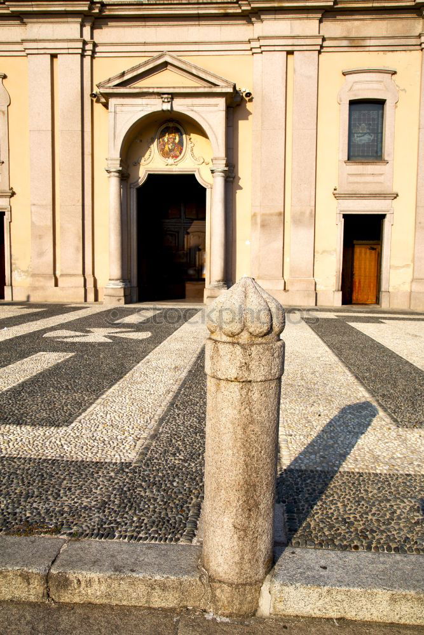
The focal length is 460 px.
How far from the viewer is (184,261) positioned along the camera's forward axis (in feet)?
58.4

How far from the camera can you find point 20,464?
289 centimetres

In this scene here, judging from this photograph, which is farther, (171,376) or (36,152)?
(36,152)

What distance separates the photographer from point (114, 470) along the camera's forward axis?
9.23 ft

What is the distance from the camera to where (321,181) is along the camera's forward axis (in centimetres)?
1403

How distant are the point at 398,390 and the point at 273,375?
3.40 m

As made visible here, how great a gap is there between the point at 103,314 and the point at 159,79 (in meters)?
7.57

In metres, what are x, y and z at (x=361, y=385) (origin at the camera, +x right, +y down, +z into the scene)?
(1.56, 0.71, 4.83)

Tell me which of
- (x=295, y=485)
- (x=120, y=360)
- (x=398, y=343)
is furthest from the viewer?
(x=398, y=343)

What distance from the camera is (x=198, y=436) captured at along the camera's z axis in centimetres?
338

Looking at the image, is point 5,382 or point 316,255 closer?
point 5,382

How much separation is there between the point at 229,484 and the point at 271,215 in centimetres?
1286

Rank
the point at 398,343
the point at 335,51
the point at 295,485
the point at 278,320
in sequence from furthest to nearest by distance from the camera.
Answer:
the point at 335,51 → the point at 398,343 → the point at 295,485 → the point at 278,320

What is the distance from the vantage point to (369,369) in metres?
5.53

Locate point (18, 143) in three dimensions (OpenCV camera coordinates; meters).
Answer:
(-6.11, -5.48, 14.59)

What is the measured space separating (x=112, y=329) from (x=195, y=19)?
10.7 metres

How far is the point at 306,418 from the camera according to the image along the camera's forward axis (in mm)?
3811

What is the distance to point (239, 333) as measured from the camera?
1712 millimetres

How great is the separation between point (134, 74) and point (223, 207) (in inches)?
183

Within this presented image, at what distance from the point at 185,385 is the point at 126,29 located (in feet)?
44.5

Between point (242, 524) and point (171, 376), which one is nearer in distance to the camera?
point (242, 524)

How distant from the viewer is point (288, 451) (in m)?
3.15

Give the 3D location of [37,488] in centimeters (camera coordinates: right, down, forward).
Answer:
(-97, 96, 259)
